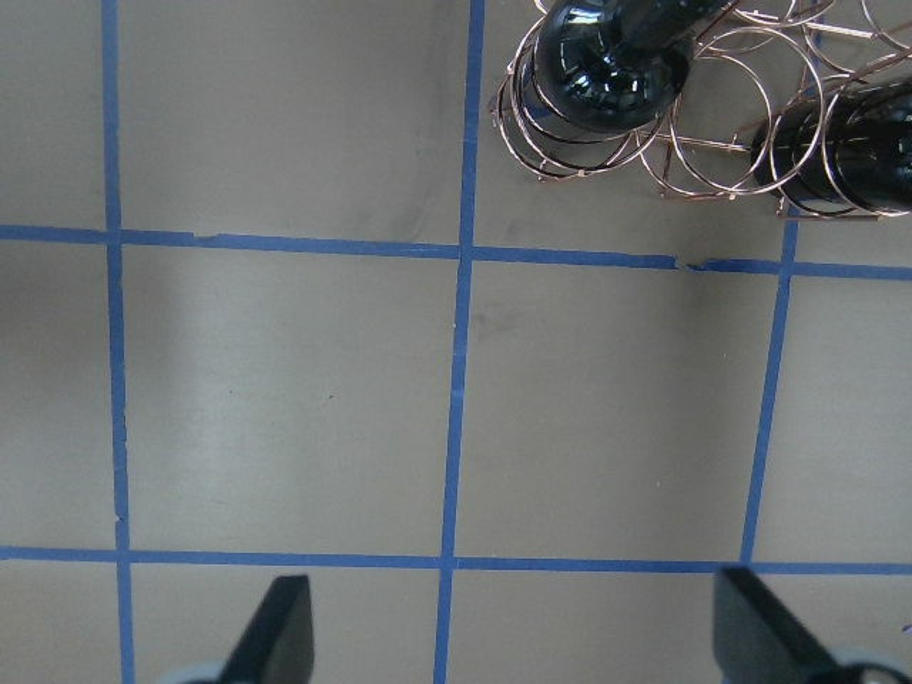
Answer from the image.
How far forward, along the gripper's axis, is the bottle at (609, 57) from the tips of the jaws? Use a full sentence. The approach depth from the fingertips to the bottle at (609, 57) is about 13.1cm.
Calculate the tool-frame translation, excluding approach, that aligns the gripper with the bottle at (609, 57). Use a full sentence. To center the bottle at (609, 57) on the tool axis, the gripper moves 5.0cm to the right and 16.6cm up.
